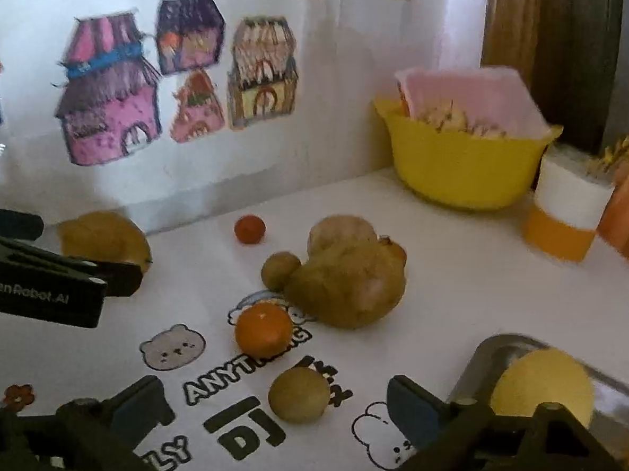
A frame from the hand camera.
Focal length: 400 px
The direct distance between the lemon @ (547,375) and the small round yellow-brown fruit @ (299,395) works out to 119 mm.
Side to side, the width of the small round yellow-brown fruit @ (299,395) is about 29 mm.
